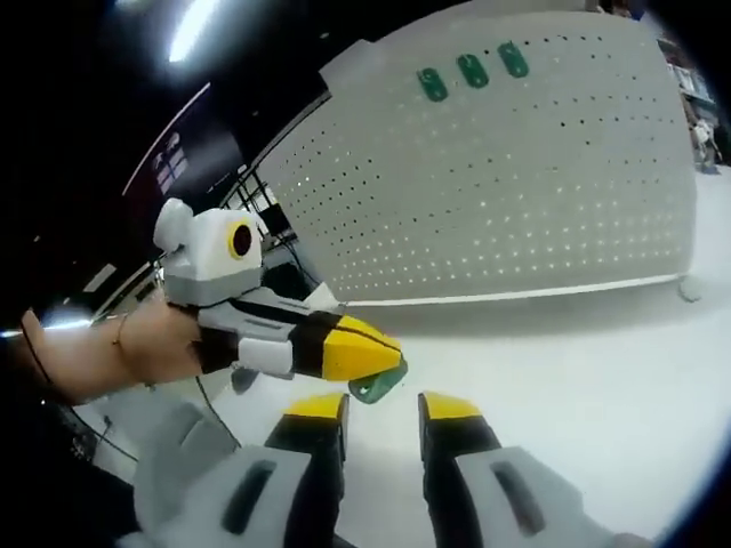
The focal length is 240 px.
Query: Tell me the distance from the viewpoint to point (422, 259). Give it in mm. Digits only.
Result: 375
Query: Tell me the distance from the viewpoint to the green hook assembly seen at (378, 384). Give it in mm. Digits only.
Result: 142
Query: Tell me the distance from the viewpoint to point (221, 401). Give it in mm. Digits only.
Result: 419
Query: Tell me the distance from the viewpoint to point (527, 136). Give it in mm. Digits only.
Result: 196
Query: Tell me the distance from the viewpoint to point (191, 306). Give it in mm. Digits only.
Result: 127
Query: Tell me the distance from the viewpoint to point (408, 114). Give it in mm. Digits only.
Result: 246
